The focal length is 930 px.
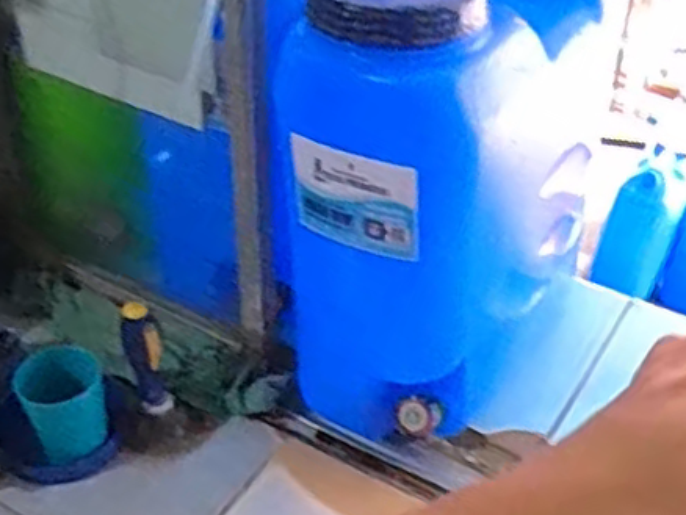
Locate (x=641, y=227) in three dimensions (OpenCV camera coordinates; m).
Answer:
(0.806, -0.080, 2.518)

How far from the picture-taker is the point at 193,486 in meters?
0.84

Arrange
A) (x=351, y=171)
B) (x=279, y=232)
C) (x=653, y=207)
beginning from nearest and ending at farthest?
(x=351, y=171) → (x=279, y=232) → (x=653, y=207)

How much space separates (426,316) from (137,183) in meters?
0.36

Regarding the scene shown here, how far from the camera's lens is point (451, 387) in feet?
2.65

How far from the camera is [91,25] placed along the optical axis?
2.665 ft

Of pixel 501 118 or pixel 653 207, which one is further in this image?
pixel 653 207

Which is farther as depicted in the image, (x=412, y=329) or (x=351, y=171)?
(x=412, y=329)

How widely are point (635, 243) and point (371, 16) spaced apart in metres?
2.08

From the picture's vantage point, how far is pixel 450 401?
81.6cm

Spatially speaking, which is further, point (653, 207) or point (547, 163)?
point (653, 207)

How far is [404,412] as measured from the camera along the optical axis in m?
0.81

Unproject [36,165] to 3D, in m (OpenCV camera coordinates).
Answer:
(-0.300, -0.090, 0.925)

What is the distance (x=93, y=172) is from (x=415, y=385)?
0.40 metres

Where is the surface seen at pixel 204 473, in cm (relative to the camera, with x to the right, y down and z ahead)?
(-12.8, 19.9, 85.3)

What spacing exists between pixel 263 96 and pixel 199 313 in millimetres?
261

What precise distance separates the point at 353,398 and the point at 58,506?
278 millimetres

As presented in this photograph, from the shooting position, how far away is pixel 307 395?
89.4cm

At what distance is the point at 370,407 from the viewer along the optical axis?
84.3 centimetres

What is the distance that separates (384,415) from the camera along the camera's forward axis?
84.2 cm

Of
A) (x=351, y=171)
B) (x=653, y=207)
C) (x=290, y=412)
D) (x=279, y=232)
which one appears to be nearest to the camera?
(x=351, y=171)

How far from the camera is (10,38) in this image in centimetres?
85.1

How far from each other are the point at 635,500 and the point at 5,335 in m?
0.74
